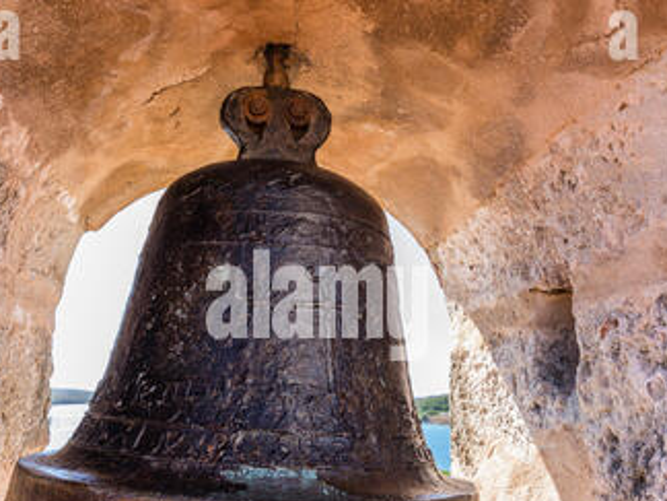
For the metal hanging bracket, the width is 0.5 feet.
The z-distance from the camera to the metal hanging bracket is 4.6 feet.
